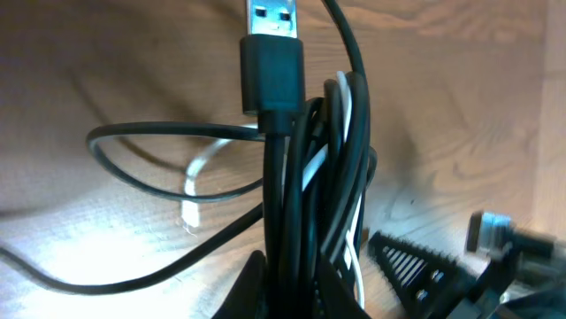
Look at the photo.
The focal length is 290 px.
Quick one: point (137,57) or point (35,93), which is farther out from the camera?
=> point (137,57)
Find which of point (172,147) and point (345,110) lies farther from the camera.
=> point (172,147)
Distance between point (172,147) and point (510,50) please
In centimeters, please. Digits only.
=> 59.8
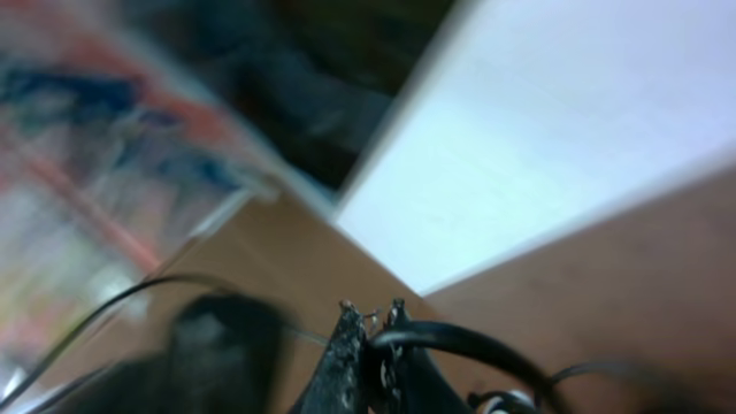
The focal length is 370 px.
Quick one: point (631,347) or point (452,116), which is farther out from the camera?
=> point (452,116)
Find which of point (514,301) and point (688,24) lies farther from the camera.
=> point (514,301)
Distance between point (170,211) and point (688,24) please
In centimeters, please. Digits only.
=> 107.9
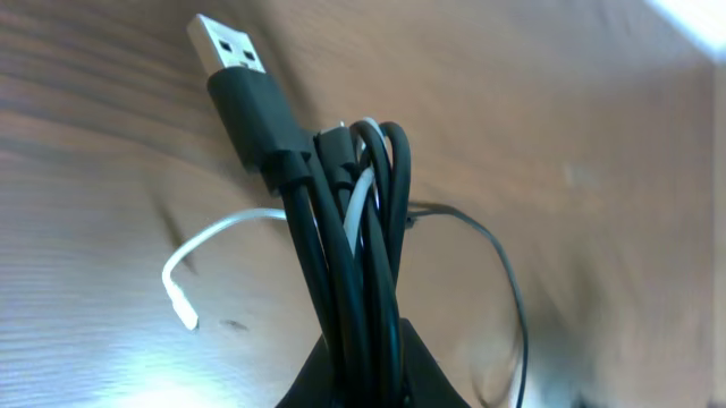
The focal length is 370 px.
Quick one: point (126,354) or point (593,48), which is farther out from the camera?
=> point (593,48)
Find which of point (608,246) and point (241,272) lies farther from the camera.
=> point (608,246)
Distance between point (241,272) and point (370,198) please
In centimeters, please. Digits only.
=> 17.1
